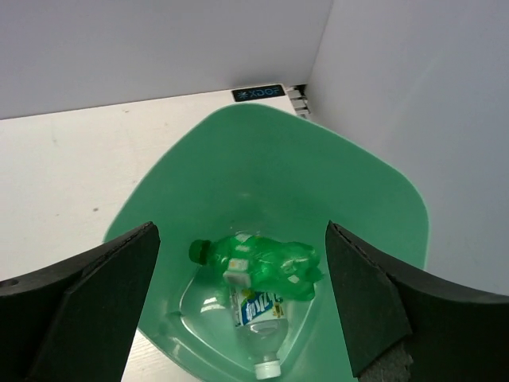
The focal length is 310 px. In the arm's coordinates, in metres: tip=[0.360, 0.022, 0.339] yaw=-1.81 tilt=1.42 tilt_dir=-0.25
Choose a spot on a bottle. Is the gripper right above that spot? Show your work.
Bottle: at (258, 312)
Spot straight below the gripper: (232, 325)
Offset right in the image ~ 0.030 m
Offset up in the image ~ 0.006 m
Image right, in the arm's axes = (cos(yaw), sin(yaw)) = (cos(-1.81), sin(-1.81)) = (-0.237, -0.972)
Image up, in the arm's axes = (-sin(yaw), cos(yaw)) = (0.972, -0.237)
Move = offset right * image right + offset up * image up = 0.030 * (-0.237, -0.972) + 0.006 * (0.972, -0.237) = (-0.001, -0.031) m
Goal = tip + move = (0.360, 0.022) + (-0.001, -0.031) = (0.359, -0.009) m
Distance to move = sqrt((-0.001)**2 + (-0.031)**2) = 0.031 m
Lined up (within 0.02 m)? 0.031 >= 0.02, so no
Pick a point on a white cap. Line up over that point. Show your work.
White cap: at (266, 370)
Spot straight below the gripper: (232, 325)
Offset right in the image ~ 0.044 m
Offset up in the image ~ -0.053 m
Image right, in the arm's axes = (cos(yaw), sin(yaw)) = (cos(-1.81), sin(-1.81)) = (-0.237, -0.972)
Image up, in the arm's axes = (-sin(yaw), cos(yaw)) = (0.972, -0.237)
Move = offset right * image right + offset up * image up = 0.044 * (-0.237, -0.972) + (-0.053) * (0.972, -0.237) = (-0.062, -0.030) m
Goal = tip + move = (0.360, 0.022) + (-0.062, -0.030) = (0.298, -0.008) m
Distance to move = sqrt((-0.062)**2 + (-0.030)**2) = 0.069 m
Lined up to begin with (within 0.02 m)? 0.069 >= 0.02, so no
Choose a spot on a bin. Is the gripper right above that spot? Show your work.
Bin: at (303, 170)
Spot straight below the gripper: (232, 325)
Offset right in the image ~ 0.065 m
Offset up in the image ~ 0.124 m
Image right, in the arm's axes = (cos(yaw), sin(yaw)) = (cos(-1.81), sin(-1.81)) = (-0.237, -0.972)
Image up, in the arm's axes = (-sin(yaw), cos(yaw)) = (0.972, -0.237)
Move = offset right * image right + offset up * image up = 0.065 * (-0.237, -0.972) + 0.124 * (0.972, -0.237) = (0.105, -0.093) m
Goal = tip + move = (0.360, 0.022) + (0.105, -0.093) = (0.465, -0.071) m
Distance to move = sqrt(0.105**2 + (-0.093)**2) = 0.140 m
Lined up (within 0.02 m)? 0.140 >= 0.02, so no
